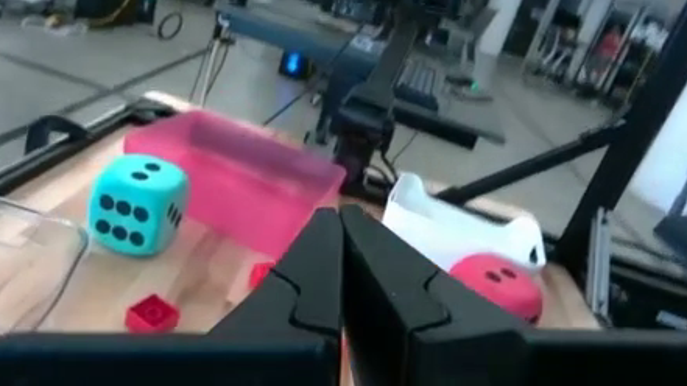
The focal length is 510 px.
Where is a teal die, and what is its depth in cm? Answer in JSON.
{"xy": [137, 204], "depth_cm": 49.8}
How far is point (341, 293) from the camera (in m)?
0.076
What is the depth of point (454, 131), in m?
1.169
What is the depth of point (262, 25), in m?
1.285
